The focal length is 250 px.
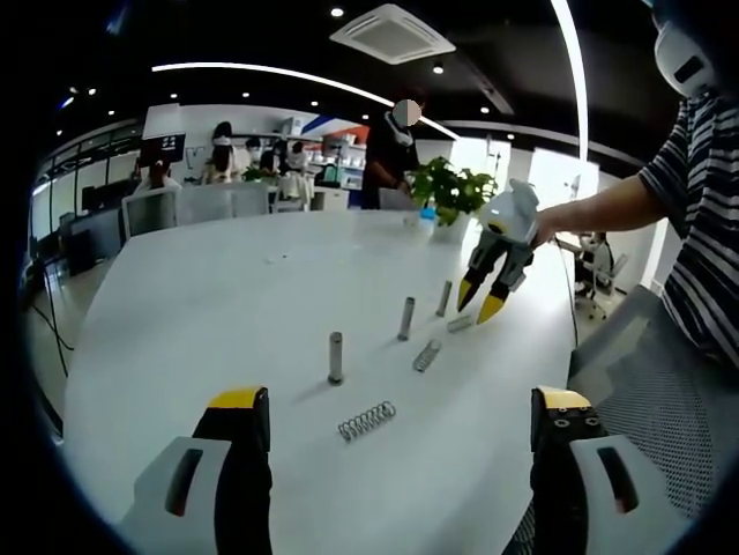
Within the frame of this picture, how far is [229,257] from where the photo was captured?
478mm

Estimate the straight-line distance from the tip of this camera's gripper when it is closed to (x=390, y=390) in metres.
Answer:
0.126

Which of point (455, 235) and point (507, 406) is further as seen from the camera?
point (455, 235)

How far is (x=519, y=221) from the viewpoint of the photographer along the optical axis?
264mm

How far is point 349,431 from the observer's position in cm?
17.9

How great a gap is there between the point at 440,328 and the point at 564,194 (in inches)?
179.59

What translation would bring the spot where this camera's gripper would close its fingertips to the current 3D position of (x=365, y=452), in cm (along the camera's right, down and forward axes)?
(-2.4, 7.6, 4.7)

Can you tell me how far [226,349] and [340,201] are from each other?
3454 mm

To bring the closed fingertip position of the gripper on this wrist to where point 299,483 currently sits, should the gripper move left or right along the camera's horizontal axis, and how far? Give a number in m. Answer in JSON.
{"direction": "left", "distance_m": 0.070}

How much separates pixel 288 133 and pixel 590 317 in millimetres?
5906

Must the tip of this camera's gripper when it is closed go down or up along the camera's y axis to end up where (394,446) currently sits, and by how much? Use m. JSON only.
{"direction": "down", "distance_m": 0.076}

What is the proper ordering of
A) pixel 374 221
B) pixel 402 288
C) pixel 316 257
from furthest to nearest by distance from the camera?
pixel 374 221, pixel 316 257, pixel 402 288

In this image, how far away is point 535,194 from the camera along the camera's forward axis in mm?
244

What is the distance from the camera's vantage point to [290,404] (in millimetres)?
192

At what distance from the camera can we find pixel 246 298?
0.338 meters

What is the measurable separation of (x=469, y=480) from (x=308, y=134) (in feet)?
17.857

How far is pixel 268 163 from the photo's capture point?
10.218 ft

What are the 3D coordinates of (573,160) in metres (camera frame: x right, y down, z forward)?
(3.241, -2.221, 3.019)

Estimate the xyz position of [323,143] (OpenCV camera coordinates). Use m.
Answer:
(-1.178, -2.462, 3.640)

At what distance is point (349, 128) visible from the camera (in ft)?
14.183

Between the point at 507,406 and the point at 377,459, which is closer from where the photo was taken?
the point at 377,459

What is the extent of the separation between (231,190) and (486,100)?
4180 millimetres

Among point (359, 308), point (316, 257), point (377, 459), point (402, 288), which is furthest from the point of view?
point (316, 257)

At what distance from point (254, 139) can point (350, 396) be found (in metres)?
5.045

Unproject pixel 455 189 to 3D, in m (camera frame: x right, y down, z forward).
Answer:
(0.235, -0.350, 0.823)

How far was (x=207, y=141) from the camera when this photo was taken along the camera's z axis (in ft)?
10.138

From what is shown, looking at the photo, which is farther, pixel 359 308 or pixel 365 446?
pixel 359 308
